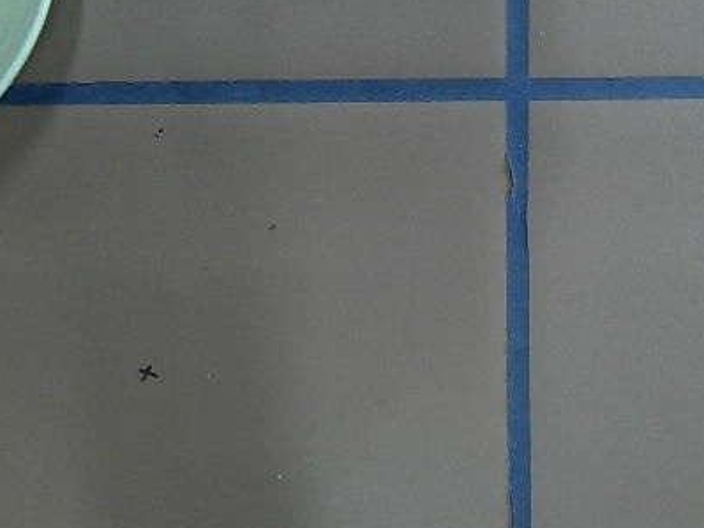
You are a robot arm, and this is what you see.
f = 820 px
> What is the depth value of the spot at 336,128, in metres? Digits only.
0.365
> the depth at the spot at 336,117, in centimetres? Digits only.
36.5
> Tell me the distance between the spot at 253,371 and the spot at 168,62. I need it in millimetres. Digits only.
143
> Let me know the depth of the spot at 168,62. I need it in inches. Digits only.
14.4
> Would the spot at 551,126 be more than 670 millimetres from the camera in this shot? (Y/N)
N
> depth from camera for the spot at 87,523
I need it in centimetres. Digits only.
37.1
